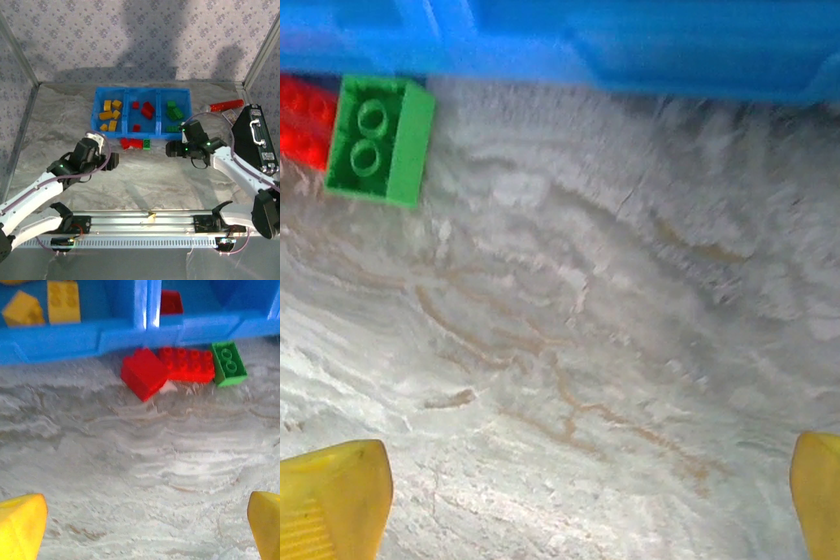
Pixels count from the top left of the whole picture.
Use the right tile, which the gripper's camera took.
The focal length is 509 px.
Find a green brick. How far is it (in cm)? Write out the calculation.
Pixel: (377, 141)
Edge pixels: (370, 198), (391, 78)
Apparent span = √((391 − 370)² + (198 − 78)²) = 122 px
Physical span ≈ 4.8 cm
Distance from the camera = focal length × physical span / apparent span = 509 × 4.8 / 122 = 20.0 cm
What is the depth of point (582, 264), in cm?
19.9
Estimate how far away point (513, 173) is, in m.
0.209
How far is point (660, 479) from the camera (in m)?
0.188
